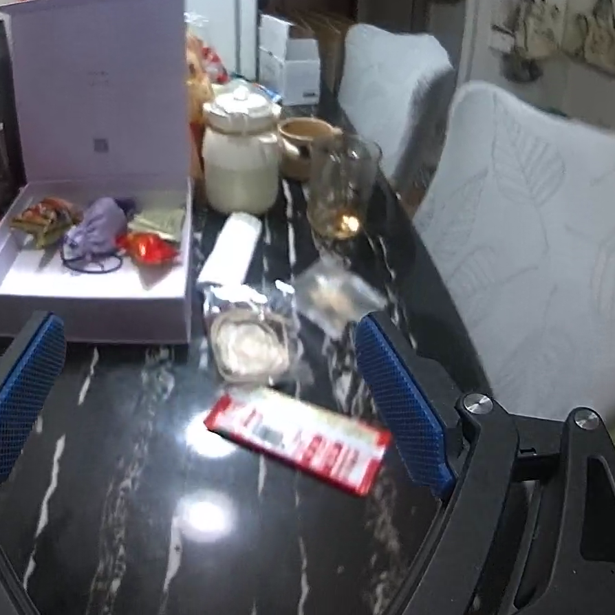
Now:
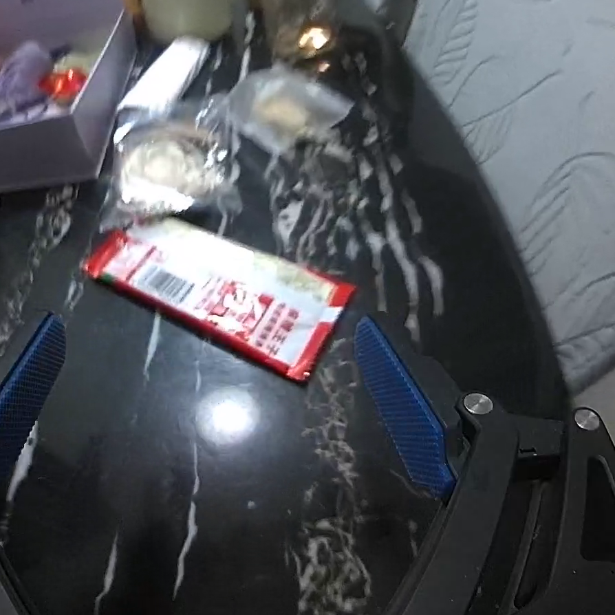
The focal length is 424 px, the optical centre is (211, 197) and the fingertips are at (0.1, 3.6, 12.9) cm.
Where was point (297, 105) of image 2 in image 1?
[347, 298]
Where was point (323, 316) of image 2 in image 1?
[374, 454]
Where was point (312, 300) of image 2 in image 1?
[366, 444]
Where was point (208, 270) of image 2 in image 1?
[297, 426]
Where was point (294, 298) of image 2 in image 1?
[355, 443]
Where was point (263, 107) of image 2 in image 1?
[321, 298]
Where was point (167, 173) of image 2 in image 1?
[256, 350]
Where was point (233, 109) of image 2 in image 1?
[297, 296]
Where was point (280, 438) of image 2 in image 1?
[352, 530]
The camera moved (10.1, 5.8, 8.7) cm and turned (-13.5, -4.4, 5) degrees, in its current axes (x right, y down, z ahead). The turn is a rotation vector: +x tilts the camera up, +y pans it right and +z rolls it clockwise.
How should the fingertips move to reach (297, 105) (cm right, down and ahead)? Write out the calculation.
Same point in image 1: (347, 298)
Lens distortion: too large to triangulate
Depth ≈ 28.5 cm
Right of the camera ≈ 6.0 cm
Down from the camera ≈ -6.3 cm
Offset = (right, down, depth) − fingertips = (6.0, -6.3, 28.5) − (0.1, 3.6, 12.9) = (5.9, -9.9, 15.6) cm
Between the fingers? no
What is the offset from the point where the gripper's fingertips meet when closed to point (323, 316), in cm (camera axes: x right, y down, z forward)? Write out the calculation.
Same point in image 1: (374, 454)
Lens distortion: too large to triangulate
Depth ≈ 19.4 cm
Right of the camera ≈ 5.4 cm
Down from the camera ≈ 5.8 cm
Offset = (right, down, depth) − fingertips = (5.4, 5.8, 19.4) − (0.1, 3.6, 12.9) = (5.3, 2.2, 6.5) cm
Between the fingers? no
